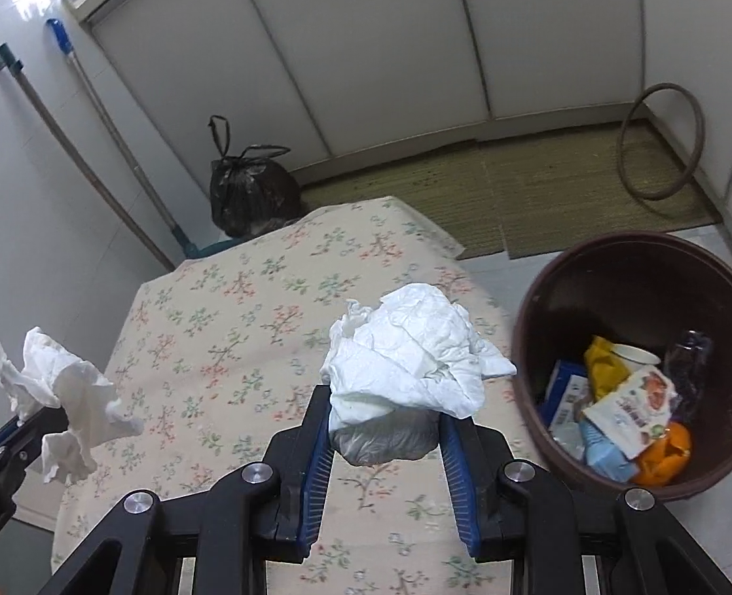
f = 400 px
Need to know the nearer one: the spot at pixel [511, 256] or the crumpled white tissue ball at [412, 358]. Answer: The crumpled white tissue ball at [412, 358] is the nearer one.
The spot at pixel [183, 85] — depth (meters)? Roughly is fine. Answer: The spot at pixel [183, 85] sits about 0.78 meters away.
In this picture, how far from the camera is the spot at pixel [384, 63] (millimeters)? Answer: About 751 millimeters from the camera.
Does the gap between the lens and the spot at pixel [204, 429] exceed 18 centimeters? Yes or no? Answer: yes
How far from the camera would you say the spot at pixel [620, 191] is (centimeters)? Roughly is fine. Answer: Roughly 71 centimeters from the viewpoint.
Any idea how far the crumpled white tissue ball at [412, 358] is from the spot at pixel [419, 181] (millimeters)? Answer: Roughly 878 millimeters in a straight line.
